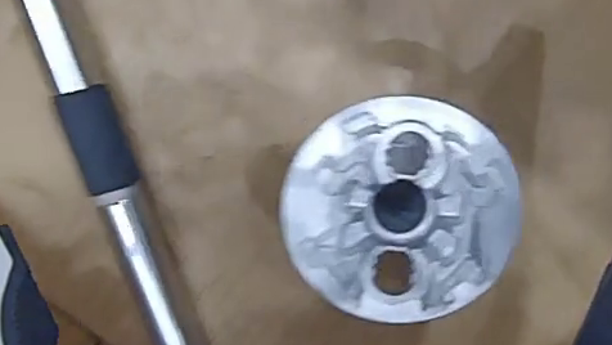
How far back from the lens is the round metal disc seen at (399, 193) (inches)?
6 inches or so.
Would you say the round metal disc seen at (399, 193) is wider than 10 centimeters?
Nope
